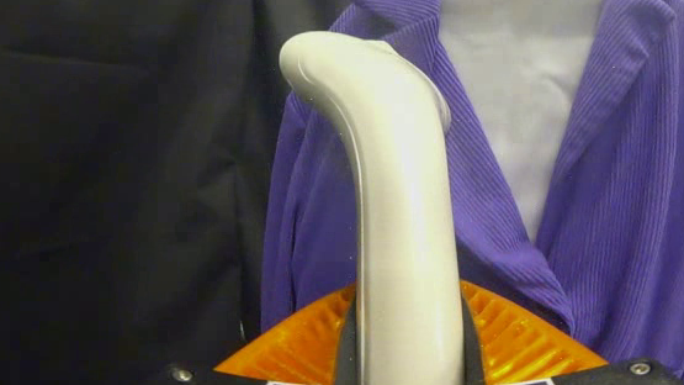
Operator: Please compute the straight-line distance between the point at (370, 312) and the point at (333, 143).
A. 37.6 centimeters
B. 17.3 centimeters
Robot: B
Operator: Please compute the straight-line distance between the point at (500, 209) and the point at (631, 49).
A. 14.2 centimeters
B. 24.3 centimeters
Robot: A
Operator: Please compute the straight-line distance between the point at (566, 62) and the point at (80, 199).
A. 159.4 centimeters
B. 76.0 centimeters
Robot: B
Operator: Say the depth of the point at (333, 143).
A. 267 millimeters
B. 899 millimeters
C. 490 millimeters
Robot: A
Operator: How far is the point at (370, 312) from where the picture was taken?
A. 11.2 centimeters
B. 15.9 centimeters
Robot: A
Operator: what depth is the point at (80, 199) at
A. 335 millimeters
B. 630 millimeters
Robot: B
